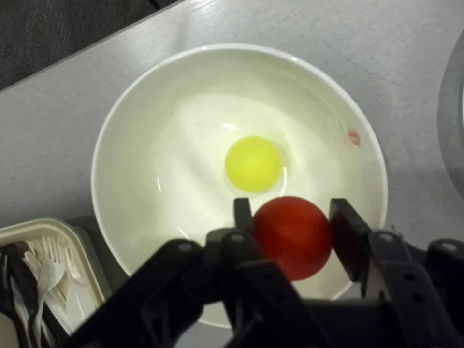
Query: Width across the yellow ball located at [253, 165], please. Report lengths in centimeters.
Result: ~4.1 cm
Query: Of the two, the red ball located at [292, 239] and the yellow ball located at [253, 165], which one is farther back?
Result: the yellow ball
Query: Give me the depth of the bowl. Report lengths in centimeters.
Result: ~26.0 cm
